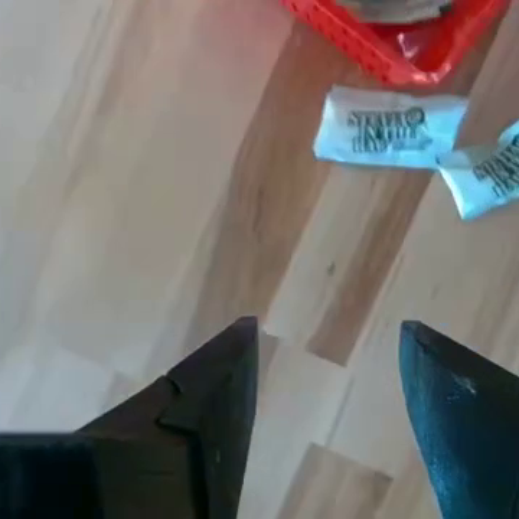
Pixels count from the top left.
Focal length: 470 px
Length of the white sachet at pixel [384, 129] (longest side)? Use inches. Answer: Approximately 2.3 inches.
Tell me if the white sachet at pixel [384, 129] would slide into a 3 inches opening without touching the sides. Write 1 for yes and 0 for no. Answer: 1
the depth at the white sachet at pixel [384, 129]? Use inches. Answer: Approximately 8.1 inches.
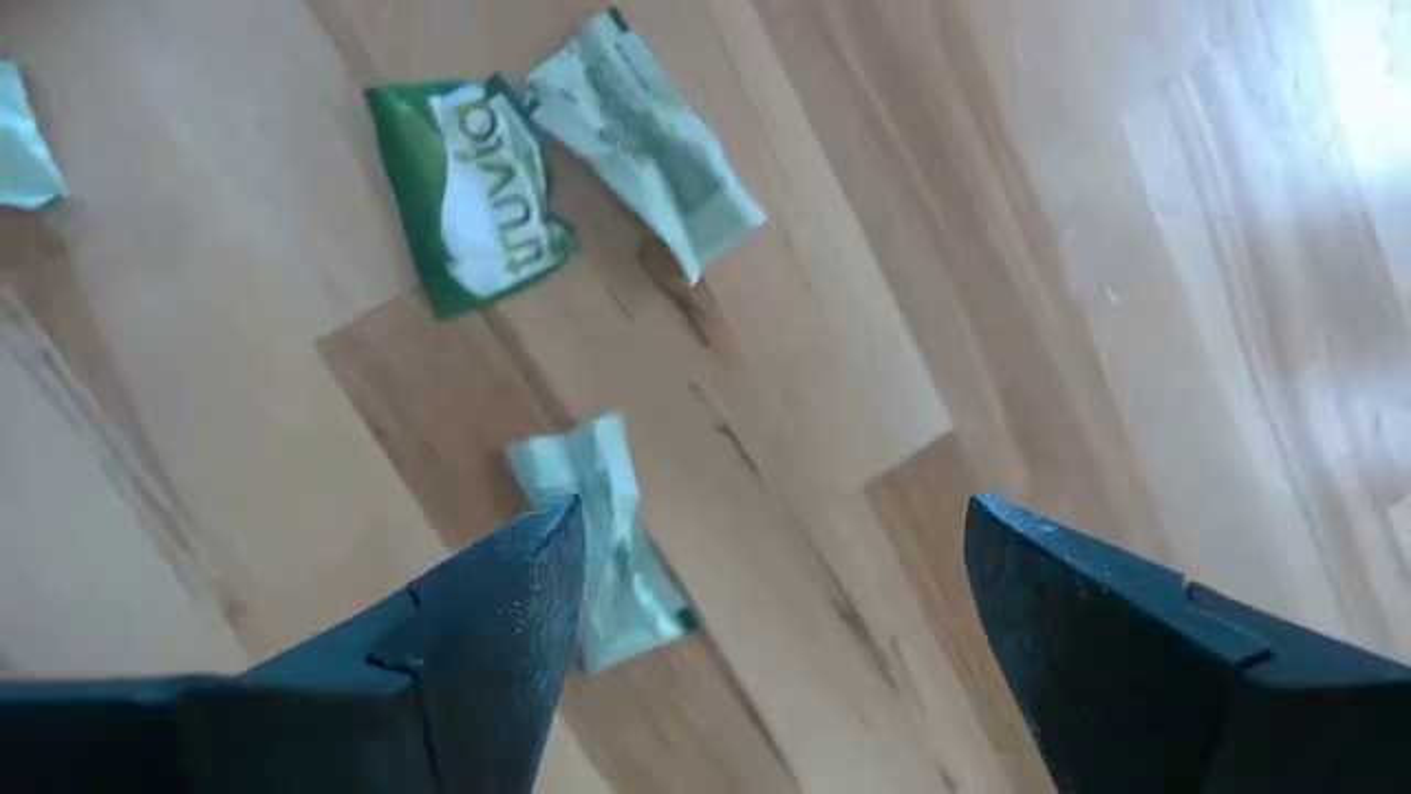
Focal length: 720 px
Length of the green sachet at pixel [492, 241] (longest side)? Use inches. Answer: Approximately 1.9 inches.
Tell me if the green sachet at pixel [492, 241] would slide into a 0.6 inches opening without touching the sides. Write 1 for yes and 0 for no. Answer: 0
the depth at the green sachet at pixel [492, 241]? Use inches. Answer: Approximately 6.5 inches.
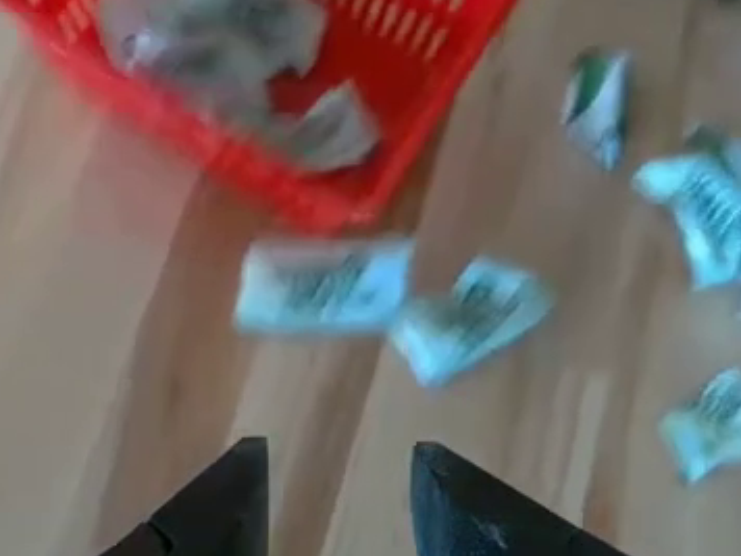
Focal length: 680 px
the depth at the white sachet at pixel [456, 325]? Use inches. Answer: Approximately 9.9 inches.
